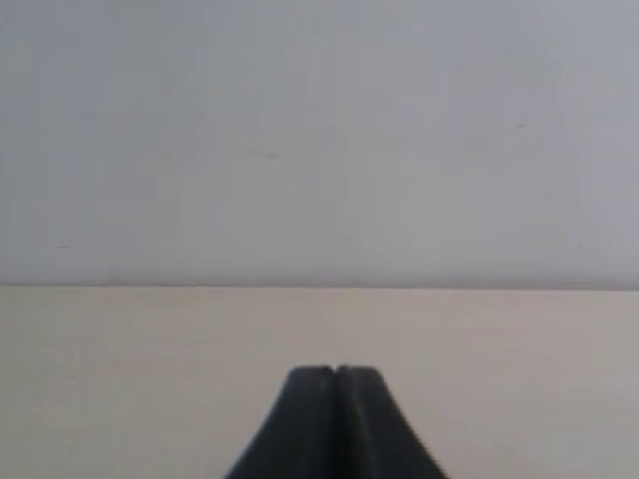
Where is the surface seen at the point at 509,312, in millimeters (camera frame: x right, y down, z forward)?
(178, 69, 737)

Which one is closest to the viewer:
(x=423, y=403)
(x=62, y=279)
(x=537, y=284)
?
(x=423, y=403)

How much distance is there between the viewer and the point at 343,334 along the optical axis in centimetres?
65.7

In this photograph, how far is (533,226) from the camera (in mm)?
780

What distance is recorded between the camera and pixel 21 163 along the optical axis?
634mm

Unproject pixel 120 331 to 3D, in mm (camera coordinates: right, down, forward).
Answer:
(-155, 72, 619)

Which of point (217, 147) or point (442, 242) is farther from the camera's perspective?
point (442, 242)

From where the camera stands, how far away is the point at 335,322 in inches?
26.64

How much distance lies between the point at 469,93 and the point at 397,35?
8.9cm

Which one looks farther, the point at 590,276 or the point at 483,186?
the point at 590,276

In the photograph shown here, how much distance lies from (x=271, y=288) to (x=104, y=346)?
175 mm

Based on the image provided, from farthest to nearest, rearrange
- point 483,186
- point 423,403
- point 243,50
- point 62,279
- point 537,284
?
point 537,284 → point 483,186 → point 62,279 → point 243,50 → point 423,403

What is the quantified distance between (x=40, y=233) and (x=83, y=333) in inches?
4.22

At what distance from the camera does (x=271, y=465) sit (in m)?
0.09

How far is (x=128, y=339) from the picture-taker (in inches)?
23.91

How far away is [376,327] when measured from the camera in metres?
0.68

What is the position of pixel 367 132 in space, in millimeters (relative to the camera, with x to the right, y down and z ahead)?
(43, -95, 695)

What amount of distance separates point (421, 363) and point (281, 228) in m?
0.18

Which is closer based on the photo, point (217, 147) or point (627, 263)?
point (217, 147)

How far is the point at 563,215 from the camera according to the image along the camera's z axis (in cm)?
78.3

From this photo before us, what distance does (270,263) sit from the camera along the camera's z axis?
0.73 metres

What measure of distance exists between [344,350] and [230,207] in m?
0.17

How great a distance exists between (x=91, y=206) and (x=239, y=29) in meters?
0.19
